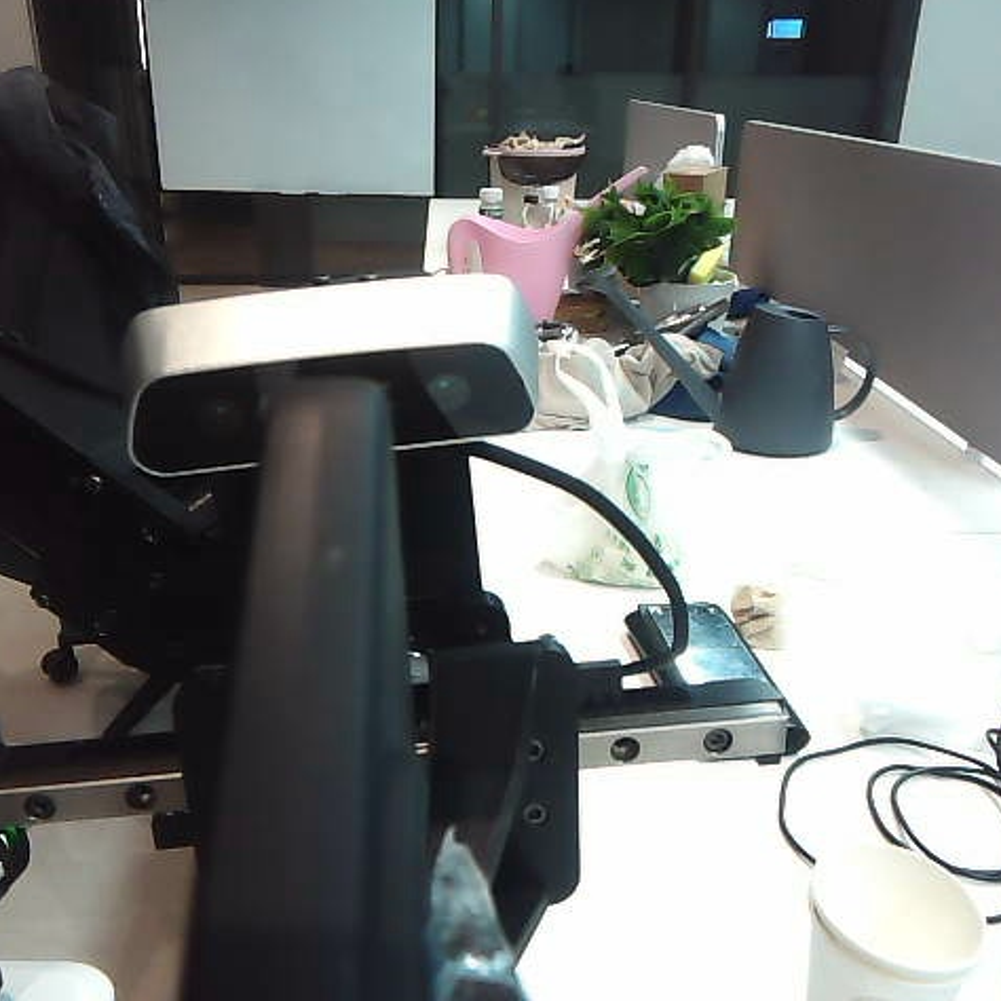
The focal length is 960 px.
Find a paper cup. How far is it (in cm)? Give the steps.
Pixel: (898, 928)
Edges: (814, 922), (983, 922)
Apparent size = 983 - 814 = 169 px
Actual size ~ 7.3 cm
Depth = focal length * actual size / apparent size = 960 * 7.3 / 169 = 41.5 cm
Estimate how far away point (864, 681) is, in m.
0.76
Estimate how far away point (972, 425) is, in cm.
119.0
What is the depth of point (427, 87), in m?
3.95
